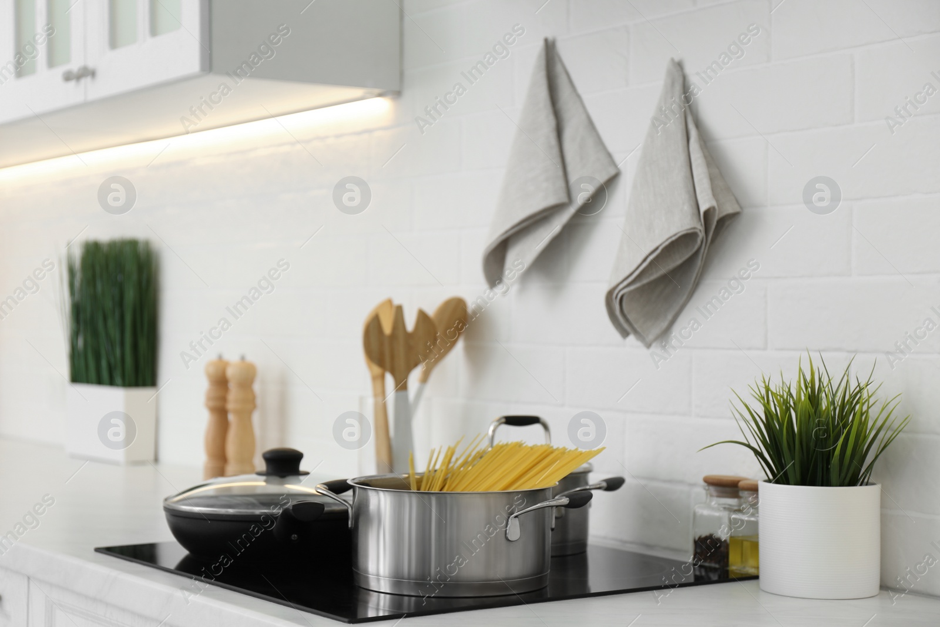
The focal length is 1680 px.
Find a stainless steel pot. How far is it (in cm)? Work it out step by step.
Position in the image: (449, 537)
Edge pixels: (318, 492), (549, 545)
Size in the image = sqrt((549 - 318)**2 + (545 - 492)**2) = 237 px
True size ~ 25.8 cm
Distance from the camera = focal length * true size / size in the image = 1680 * 25.8 / 237 = 182.9 cm
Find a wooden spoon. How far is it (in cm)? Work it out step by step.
Position in the image: (379, 379)
Edge pixels: (377, 305), (383, 471)
Size in the image = sqrt((383 - 377)**2 + (471 - 305)**2) = 166 px
True size ~ 24.0 cm
Distance from the camera = focal length * true size / size in the image = 1680 * 24.0 / 166 = 242.9 cm
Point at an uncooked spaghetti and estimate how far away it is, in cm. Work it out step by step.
Position in the image: (496, 467)
Edge pixels: (408, 475), (601, 448)
Size in the image = sqrt((601 - 408)**2 + (475 - 448)**2) = 195 px
True size ~ 22.5 cm
Distance from the camera = focal length * true size / size in the image = 1680 * 22.5 / 195 = 193.8 cm
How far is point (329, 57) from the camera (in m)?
2.426
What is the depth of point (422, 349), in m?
2.414
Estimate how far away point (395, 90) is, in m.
2.540
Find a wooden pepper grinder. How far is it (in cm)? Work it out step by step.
Position in the image: (216, 418)
Edge pixels: (214, 476), (219, 355)
Size in the image = sqrt((219 - 214)**2 + (476 - 355)**2) = 121 px
True size ~ 20.4 cm
Distance from the camera = focal length * true size / size in the image = 1680 * 20.4 / 121 = 283.2 cm
